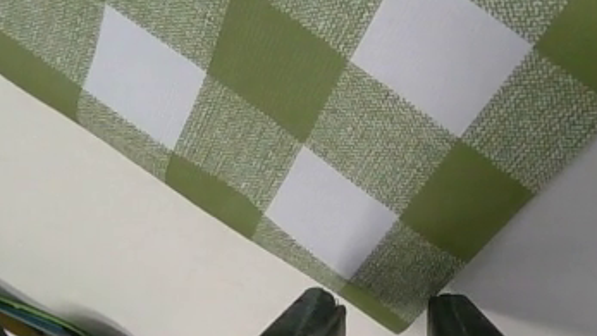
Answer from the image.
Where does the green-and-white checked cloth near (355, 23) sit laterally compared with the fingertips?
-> Left by 0.4cm
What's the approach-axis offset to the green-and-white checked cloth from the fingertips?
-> 1.9cm
